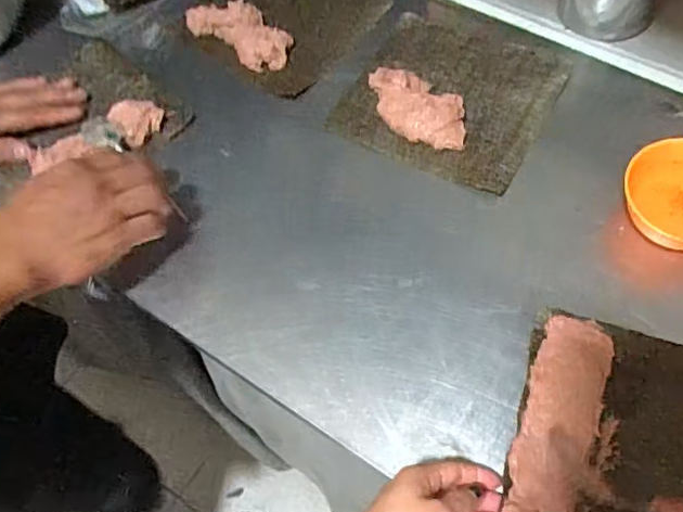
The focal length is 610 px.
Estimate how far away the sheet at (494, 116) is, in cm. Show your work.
Opposite edges: (369, 66), (537, 135)
Actual size ≈ 18.6 cm
Size in the image = sqrt((537 - 369)^2 + (135 - 66)^2) = 182 px
Distance = focal length * actual size / size in the image = 610 * 18.6 / 182 = 62.3 cm
